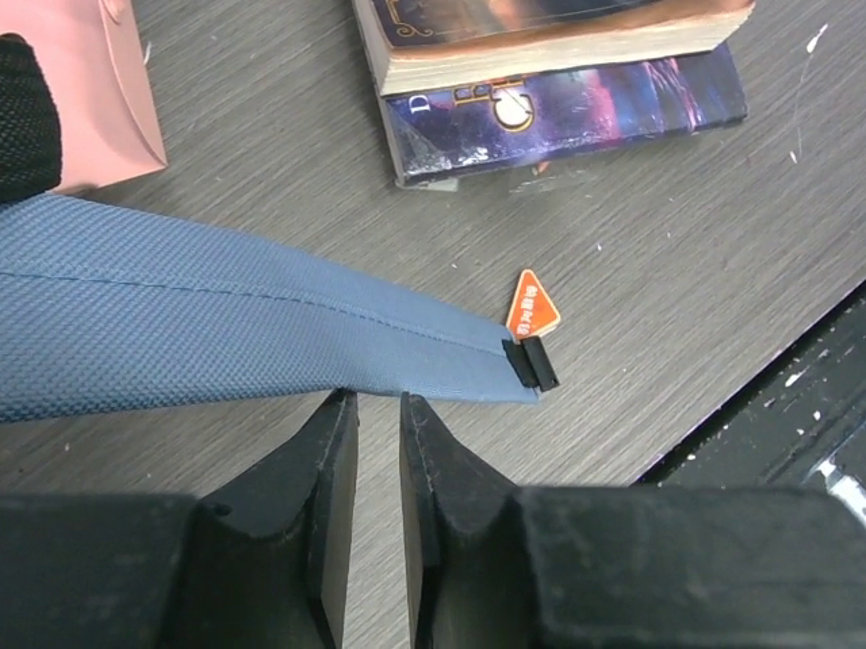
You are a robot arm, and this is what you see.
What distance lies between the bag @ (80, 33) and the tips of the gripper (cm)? 22.4 cm
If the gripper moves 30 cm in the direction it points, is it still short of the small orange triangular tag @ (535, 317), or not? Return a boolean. false
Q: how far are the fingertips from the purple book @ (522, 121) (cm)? 23.6 cm
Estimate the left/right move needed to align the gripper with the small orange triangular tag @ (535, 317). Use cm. right by 9.4 cm
